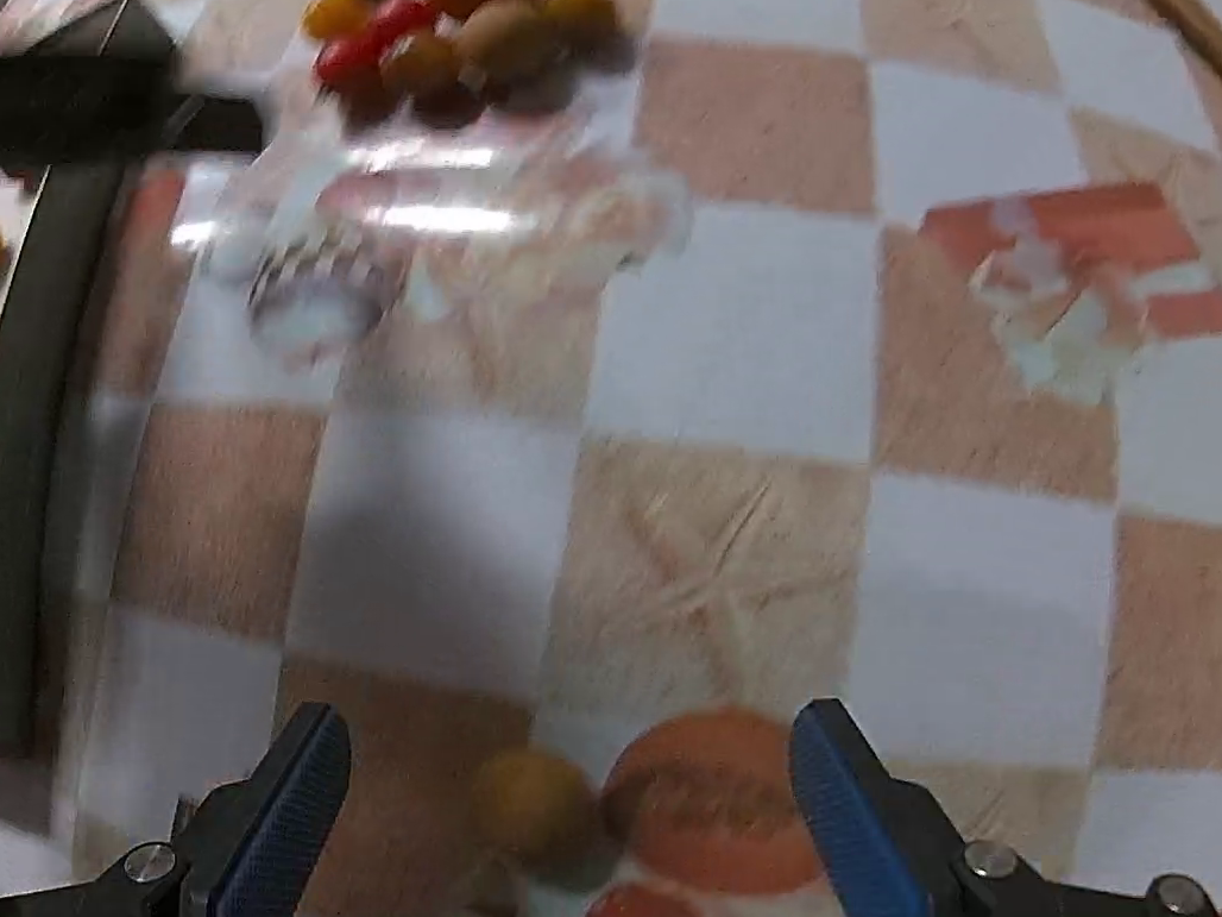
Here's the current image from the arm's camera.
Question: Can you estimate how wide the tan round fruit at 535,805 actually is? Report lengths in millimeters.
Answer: 25

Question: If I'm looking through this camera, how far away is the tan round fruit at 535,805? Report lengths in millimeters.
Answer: 136

